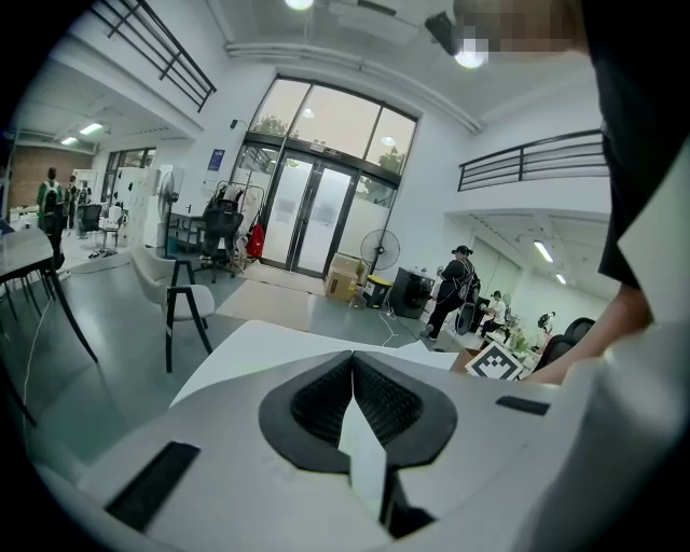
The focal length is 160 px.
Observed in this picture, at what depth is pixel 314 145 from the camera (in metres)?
2.744

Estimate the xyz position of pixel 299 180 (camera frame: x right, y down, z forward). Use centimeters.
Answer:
(-101.2, -187.8, 294.6)

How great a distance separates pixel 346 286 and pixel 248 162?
10.659ft

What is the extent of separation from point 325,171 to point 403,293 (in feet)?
9.361

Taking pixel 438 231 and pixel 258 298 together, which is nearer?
pixel 258 298

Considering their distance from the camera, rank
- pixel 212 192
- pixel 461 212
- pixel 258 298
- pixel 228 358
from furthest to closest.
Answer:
pixel 461 212 → pixel 212 192 → pixel 258 298 → pixel 228 358

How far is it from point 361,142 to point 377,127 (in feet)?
1.924

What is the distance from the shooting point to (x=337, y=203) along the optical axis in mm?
3182

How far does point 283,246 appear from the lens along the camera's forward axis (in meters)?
3.209

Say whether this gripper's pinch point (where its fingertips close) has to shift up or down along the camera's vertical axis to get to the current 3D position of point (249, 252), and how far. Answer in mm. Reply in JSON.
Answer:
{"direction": "up", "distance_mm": 434}

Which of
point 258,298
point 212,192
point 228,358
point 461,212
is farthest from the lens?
point 461,212

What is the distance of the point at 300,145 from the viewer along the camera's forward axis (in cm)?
270.4

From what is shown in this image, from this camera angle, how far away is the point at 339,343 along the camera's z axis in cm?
50.2

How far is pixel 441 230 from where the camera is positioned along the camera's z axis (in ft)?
11.133

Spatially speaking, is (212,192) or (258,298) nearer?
(258,298)

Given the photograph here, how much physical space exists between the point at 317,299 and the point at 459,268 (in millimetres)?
2200

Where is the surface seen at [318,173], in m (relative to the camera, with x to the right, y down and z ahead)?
(-0.626, -2.042, 2.968)

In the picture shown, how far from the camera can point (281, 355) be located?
376mm

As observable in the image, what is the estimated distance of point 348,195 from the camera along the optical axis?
10.385 feet

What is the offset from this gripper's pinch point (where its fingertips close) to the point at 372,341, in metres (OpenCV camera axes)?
(0.275, 0.781, 1.806)

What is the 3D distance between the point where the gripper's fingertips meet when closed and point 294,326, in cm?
179.8

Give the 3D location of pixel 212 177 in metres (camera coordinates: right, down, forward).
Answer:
(-2.646, -1.873, 2.334)

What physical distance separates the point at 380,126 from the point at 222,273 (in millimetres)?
4281

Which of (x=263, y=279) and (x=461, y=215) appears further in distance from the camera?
(x=461, y=215)

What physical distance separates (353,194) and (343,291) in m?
1.989

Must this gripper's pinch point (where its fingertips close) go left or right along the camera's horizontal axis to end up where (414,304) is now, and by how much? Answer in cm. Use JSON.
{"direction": "right", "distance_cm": 123.7}

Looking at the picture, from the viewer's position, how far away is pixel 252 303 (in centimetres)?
180.2
